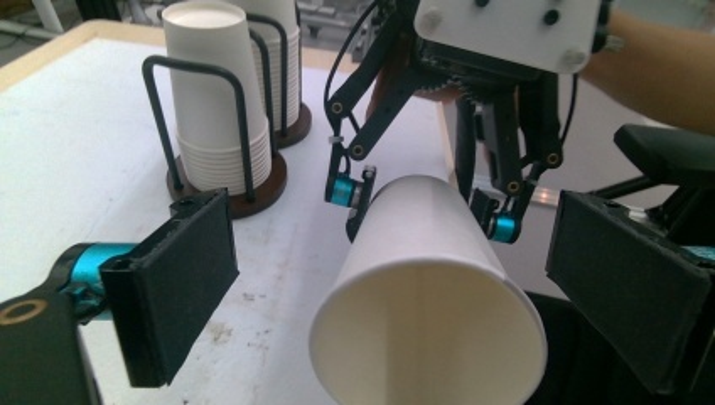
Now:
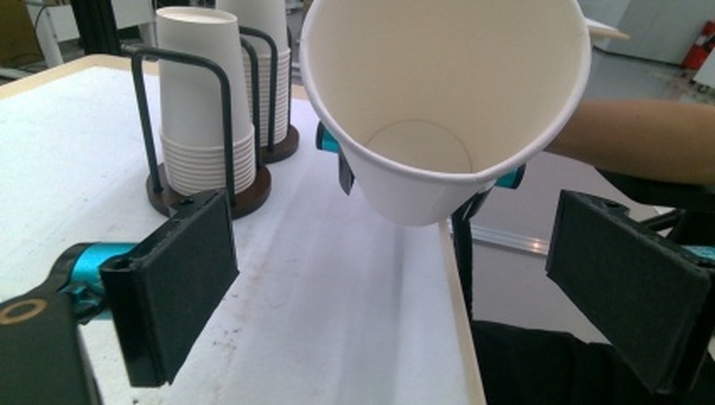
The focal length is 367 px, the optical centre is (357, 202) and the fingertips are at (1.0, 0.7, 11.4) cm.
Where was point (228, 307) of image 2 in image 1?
[256, 308]
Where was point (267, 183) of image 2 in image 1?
[283, 172]
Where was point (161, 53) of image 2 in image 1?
[171, 62]
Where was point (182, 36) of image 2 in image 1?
[192, 43]
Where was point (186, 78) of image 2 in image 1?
[198, 84]
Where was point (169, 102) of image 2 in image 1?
[183, 107]
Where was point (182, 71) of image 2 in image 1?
[194, 79]
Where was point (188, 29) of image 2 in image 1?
[196, 35]
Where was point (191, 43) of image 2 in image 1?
[201, 49]
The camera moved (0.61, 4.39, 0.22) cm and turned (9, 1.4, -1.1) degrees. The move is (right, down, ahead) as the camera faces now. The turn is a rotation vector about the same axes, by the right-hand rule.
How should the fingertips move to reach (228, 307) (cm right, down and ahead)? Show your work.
Match in image 1: (256, 308)
Lens distortion: small
Without the rotation = (256, 308) rotated by (-9, -1.4, 1.1) degrees = (237, 373)
Shift in y = 373 - 307 = 66 px
Pixels from centre = 373 - 202 = 171 px
Depth = (focal length × move down - pixels from centre × move ahead) / shift = (367 × 4.39 - 171 × 0.22) / 66 = (1611.13 - 37.62) / 66 = 1573.51 / 66 = 23.8 cm
Right of the camera = (x - centre x) × depth / focal length = (228 - 357) × 23.8 / 367 = -8.4 cm
Down from the camera = (y - centre y) × depth / focal length = (307 - 202) × 23.8 / 367 = 6.8 cm
From the fingertips = (right, down, depth) - fingertips = (-8.4, 6.8, 23.8) - (1.0, 0.7, 11.4) = (-9.4, 6.1, 12.4) cm
Between the fingers? no
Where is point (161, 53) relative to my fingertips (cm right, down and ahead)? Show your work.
Match in image 1: (171, 62)
Lens distortion: small
Without the rotation = (171, 62) rotated by (-9, -1.4, 1.1) degrees = (171, 120)
Shift in y = 120 - 53 = 67 px
Pixels from centre = 120 - 202 = -82 px
Depth = (focal length × move down - pixels from centre × move ahead) / shift = (367 × 4.39 - (-82) × 0.22) / 67 = (1611.13 - (-18.04)) / 67 = 1629.17 / 67 = 24.3 cm
Right of the camera ≈ -13.2 cm
Down from the camera ≈ -10.0 cm
From the fingertips = (right, down, depth) - fingertips = (-13.2, -10.0, 24.3) - (1.0, 0.7, 11.4) = (-14.2, -10.7, 12.9) cm
Between the fingers? no
